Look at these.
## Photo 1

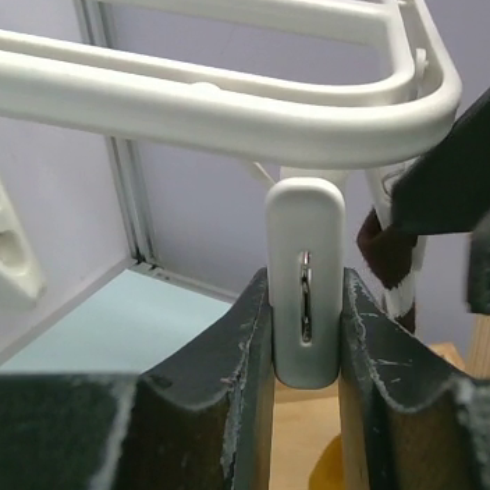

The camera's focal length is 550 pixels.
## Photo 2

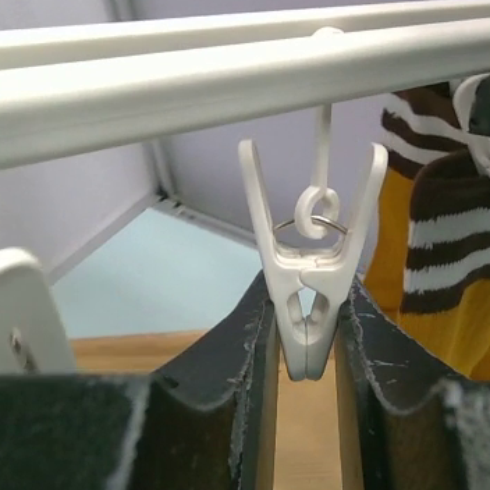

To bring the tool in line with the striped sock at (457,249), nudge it right.
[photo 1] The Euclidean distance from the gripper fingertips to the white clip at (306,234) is 1.7 inches.
